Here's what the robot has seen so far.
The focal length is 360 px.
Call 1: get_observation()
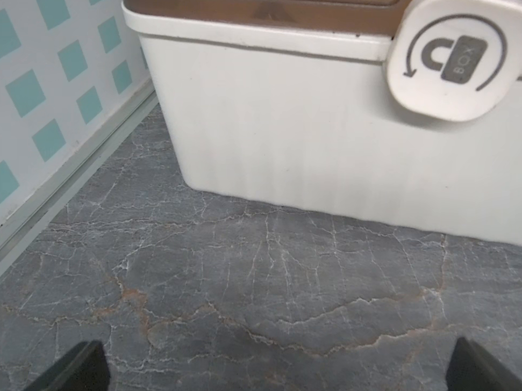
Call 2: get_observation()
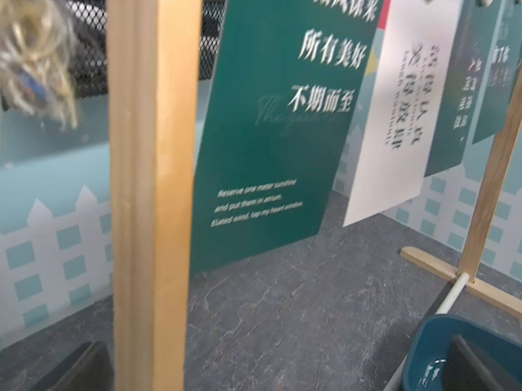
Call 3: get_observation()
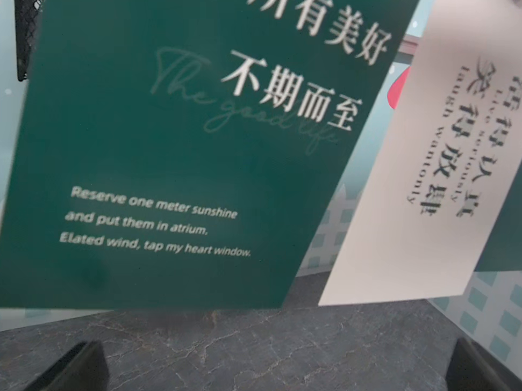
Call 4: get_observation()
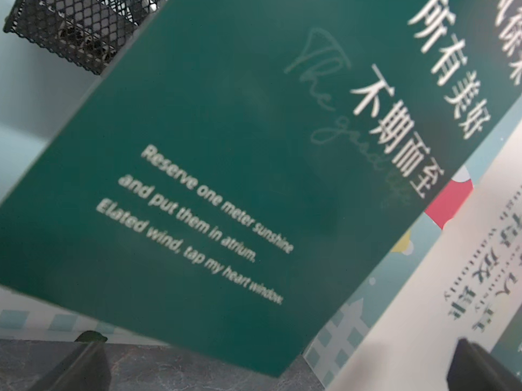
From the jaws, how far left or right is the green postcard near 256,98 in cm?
Around 0.4 cm to the left.
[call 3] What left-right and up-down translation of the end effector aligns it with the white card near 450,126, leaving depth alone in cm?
7.9 cm to the right and 2.7 cm up should do it.
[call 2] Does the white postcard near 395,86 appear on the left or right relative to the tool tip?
Looks like right.
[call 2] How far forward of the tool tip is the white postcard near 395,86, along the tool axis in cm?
About 15.6 cm along the axis.
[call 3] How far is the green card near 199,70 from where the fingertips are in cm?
approx 7.7 cm
